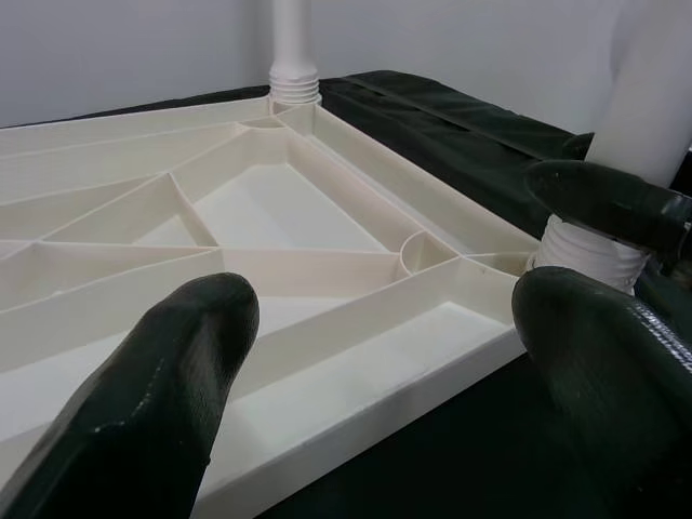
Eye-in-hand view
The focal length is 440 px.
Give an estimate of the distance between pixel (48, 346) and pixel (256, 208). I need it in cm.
Approximately 15.6 cm
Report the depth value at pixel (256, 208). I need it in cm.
Approximately 31.1 cm
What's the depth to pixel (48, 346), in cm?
Approximately 19.0 cm
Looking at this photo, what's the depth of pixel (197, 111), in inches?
Approximately 14.2 in
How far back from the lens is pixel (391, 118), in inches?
Approximately 19.5 in
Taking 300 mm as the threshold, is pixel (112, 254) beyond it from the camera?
No
